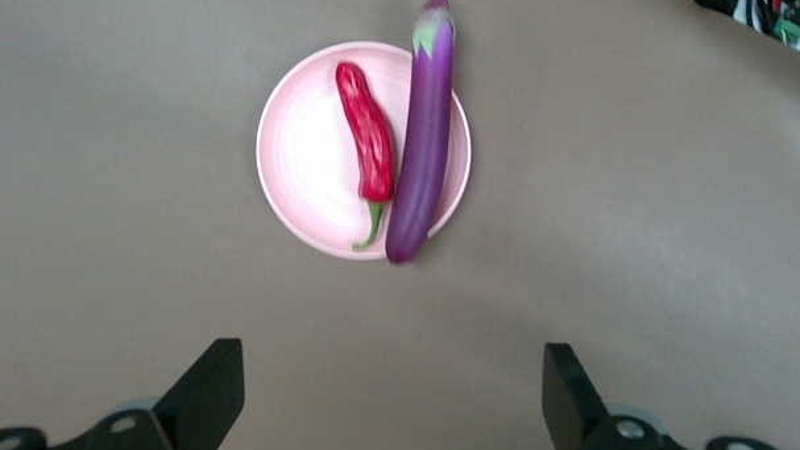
Operator: On which side, left or right, of the fingers is the pink plate at (309,173)? Reply in plain English.
Robot: Horizontally, the pink plate at (309,173) is offset from the gripper to the left.
Operator: Give the horizontal offset in the image from the fingertips to the pepper at (367,119). Measure in cm. Reply in plain English.
Robot: Compared with the fingertips, the pepper at (367,119) sits off to the side by 4.3 cm left.
Operator: How far away along the pointing direction is the pink plate at (309,173) from the gripper fingertips (cm)? Reply in plain English.
Robot: The approach depth from the fingertips to the pink plate at (309,173) is about 32.8 cm.
Operator: How far must the fingertips go to be at the eggplant at (414,202) (cm)? Reply in plain English.
Robot: The Euclidean distance from the gripper fingertips to the eggplant at (414,202) is 28.1 cm.
